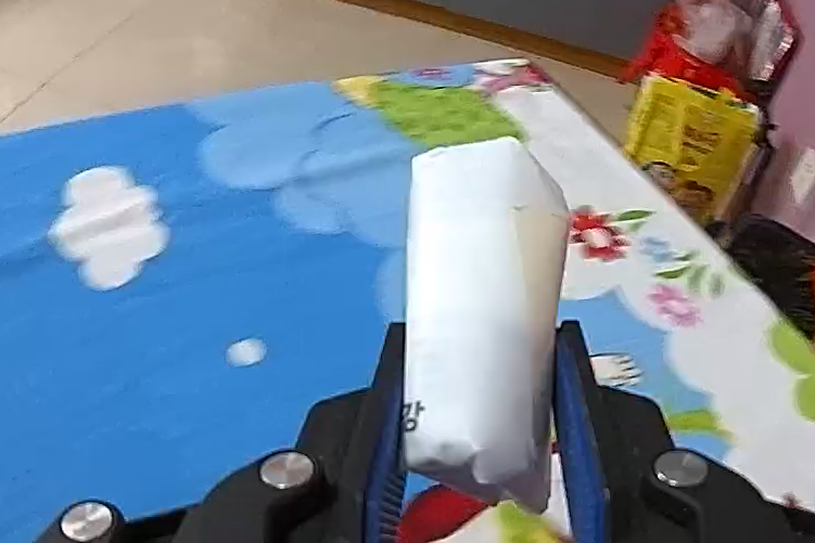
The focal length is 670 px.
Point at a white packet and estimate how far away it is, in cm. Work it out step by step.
Pixel: (485, 253)
Edges: (405, 318), (554, 327)
Size in pixels = √((554 - 405)² + (327 - 318)²) = 149 px
Physical size ≈ 2.6 cm
Depth = focal length · physical size / size in pixels = 670 · 2.6 / 149 = 11.7 cm
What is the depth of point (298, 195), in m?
0.352
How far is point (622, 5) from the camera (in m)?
1.707
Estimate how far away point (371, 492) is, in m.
0.079
